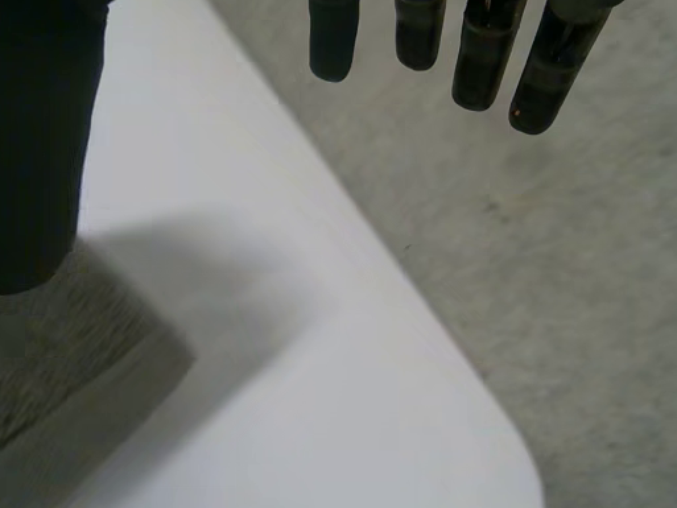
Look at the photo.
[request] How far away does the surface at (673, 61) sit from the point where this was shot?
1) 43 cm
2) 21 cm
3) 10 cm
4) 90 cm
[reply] 1
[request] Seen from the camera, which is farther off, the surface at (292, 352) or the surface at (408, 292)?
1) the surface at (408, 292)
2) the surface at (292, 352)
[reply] 1
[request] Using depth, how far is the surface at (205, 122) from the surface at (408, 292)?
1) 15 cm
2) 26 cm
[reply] 2
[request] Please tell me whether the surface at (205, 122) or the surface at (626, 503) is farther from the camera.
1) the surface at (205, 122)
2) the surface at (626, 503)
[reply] 2
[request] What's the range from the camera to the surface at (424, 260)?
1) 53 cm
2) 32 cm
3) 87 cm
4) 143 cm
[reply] 1
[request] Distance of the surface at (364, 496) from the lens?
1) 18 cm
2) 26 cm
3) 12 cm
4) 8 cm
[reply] 2
